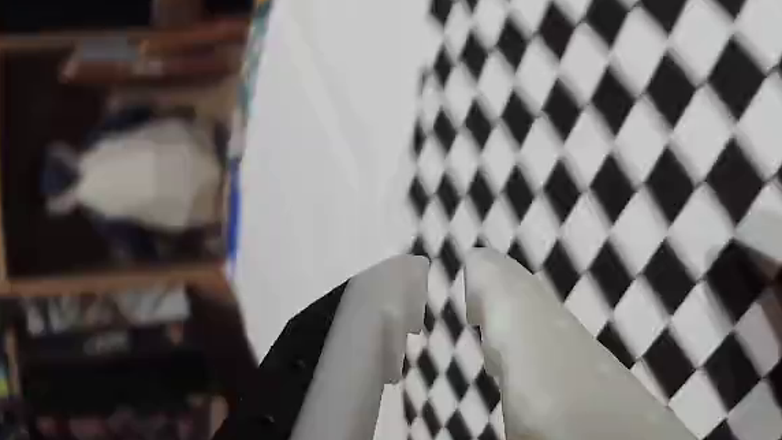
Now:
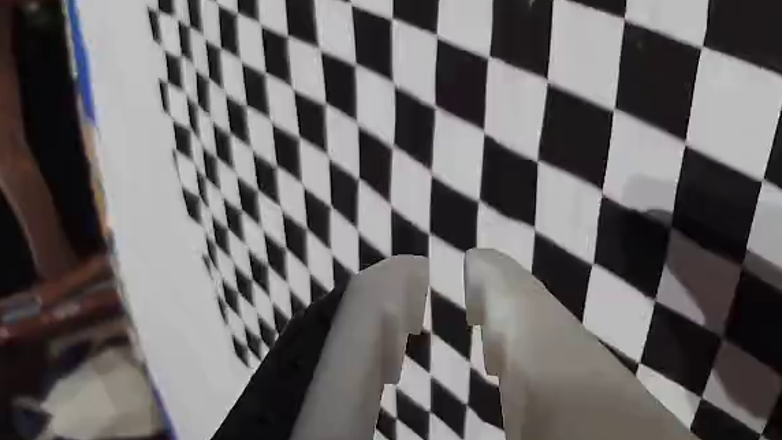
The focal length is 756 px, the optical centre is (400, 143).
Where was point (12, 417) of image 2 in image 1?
[43, 165]
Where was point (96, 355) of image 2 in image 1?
[157, 125]
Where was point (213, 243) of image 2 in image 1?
[452, 63]
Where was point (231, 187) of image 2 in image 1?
[528, 11]
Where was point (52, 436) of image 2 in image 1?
[74, 200]
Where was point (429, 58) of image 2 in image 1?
out of view
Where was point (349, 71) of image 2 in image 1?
out of view
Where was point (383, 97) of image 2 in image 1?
out of view
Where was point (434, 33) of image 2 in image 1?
out of view
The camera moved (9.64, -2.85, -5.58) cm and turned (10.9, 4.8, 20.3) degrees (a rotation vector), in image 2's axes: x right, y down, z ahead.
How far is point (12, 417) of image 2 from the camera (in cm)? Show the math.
In image 1: (43, 165)
Lens distortion: too large to triangulate
Depth by eye: about 117.9 cm
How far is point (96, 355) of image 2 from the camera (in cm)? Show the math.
In image 1: (157, 125)
Lens distortion: too large to triangulate
Depth by eye: about 128.5 cm
